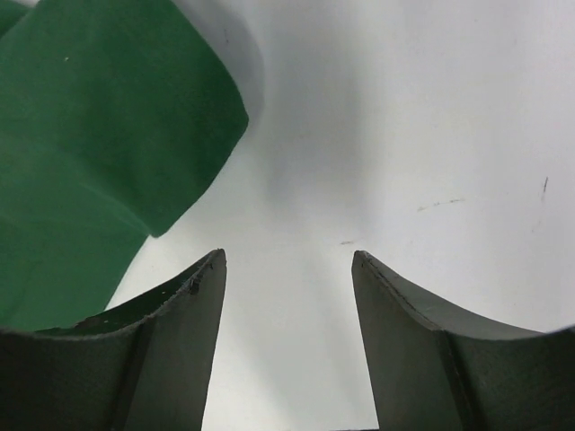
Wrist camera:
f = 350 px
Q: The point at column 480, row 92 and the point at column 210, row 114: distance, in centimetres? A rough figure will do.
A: 13 centimetres
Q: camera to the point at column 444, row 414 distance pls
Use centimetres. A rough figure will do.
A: 7 centimetres
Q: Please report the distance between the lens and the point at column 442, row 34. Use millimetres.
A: 159 millimetres
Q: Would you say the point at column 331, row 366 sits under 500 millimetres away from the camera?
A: yes
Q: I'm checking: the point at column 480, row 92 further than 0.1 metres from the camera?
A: yes
